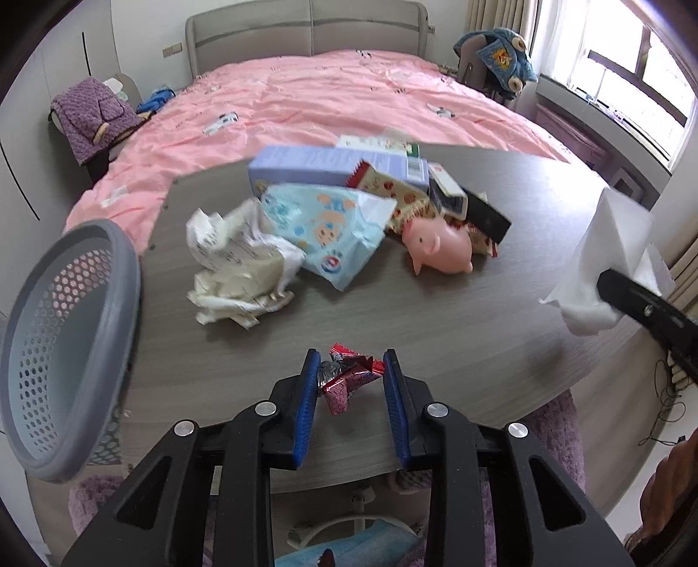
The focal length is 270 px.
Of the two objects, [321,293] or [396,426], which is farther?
[321,293]

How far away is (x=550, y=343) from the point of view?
6.01 inches

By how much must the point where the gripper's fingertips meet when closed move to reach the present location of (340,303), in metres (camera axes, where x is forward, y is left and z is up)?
(0.034, 0.006, 0.032)

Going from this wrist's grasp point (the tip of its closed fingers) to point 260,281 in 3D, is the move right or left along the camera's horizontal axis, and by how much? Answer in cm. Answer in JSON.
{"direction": "left", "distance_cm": 4.7}

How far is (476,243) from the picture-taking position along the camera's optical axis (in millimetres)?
176

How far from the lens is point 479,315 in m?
0.163

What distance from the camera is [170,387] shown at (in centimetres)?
13.0

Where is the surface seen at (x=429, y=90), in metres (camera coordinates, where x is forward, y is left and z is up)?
(0.717, -0.279, 0.742)

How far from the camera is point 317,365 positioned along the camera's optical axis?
0.367 feet

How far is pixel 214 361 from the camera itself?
14.2cm

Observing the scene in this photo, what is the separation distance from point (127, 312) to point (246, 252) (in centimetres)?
10.2

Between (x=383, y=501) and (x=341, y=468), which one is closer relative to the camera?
(x=341, y=468)

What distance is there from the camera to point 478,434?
6.8cm

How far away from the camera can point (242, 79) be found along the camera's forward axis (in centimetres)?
87.5

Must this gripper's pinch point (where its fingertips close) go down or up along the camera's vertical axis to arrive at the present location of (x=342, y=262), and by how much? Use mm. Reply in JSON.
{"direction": "up", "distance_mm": 55}

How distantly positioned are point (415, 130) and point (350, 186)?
0.372 metres

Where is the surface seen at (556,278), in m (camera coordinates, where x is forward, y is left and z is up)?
(0.184, -0.179, 0.017)

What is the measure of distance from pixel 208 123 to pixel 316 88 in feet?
1.159

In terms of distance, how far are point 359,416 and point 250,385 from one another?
0.201 feet

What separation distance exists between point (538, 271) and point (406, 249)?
118mm

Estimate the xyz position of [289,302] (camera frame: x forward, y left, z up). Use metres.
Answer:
(0.164, 0.038, -0.002)

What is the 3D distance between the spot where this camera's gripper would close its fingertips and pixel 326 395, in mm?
23

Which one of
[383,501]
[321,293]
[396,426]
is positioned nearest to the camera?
[396,426]

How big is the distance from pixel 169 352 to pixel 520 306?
243 millimetres

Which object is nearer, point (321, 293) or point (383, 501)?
point (321, 293)

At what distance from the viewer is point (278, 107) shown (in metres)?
0.520

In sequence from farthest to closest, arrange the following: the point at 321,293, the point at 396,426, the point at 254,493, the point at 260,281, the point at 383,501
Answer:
the point at 383,501 → the point at 321,293 → the point at 260,281 → the point at 396,426 → the point at 254,493
